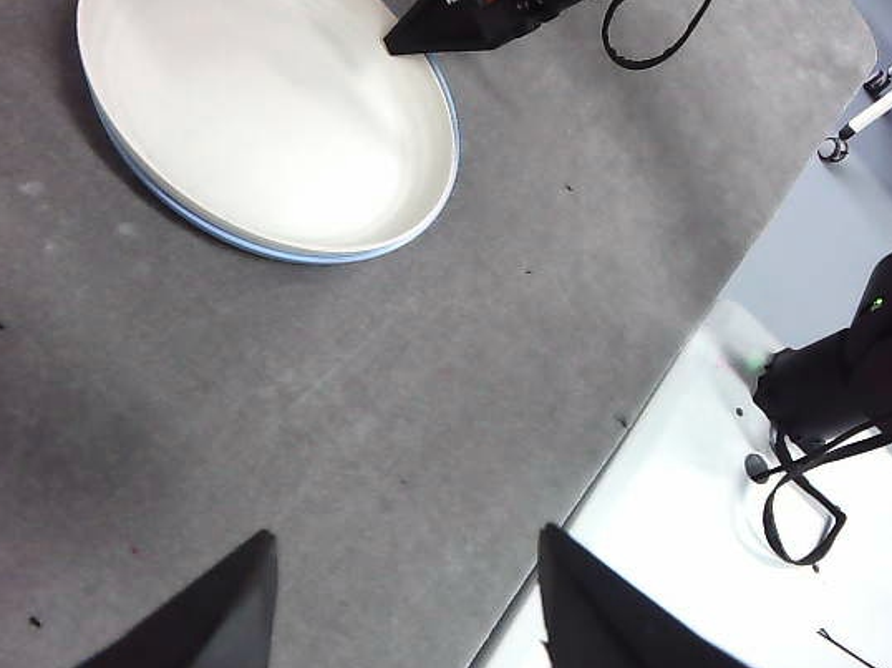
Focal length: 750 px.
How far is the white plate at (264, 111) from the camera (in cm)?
41.1
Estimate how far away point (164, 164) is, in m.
0.369
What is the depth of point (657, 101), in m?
0.576
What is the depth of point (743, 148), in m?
0.604
